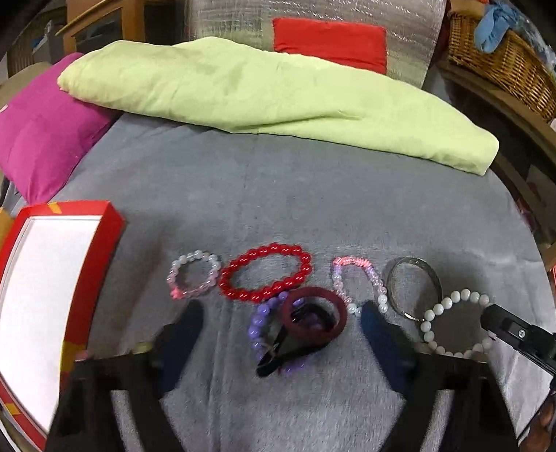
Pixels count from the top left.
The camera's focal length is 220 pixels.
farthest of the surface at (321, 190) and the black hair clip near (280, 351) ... surface at (321, 190)
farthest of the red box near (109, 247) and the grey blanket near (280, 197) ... grey blanket
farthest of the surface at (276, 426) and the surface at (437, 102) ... surface at (437, 102)
